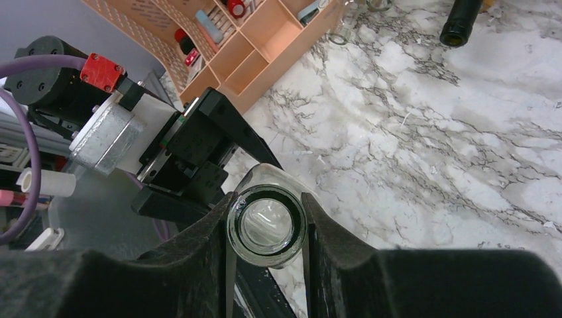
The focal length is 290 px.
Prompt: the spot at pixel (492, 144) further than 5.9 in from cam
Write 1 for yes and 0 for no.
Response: 1

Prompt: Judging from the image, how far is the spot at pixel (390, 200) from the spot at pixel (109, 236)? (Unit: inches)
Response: About 25.2 in.

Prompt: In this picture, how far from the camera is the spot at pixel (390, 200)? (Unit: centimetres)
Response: About 38.2 cm.

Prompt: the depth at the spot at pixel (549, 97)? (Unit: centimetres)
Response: About 32.2 cm.

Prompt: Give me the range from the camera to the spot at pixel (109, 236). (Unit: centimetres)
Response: About 67.6 cm.

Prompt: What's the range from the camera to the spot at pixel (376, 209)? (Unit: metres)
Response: About 0.389 m.

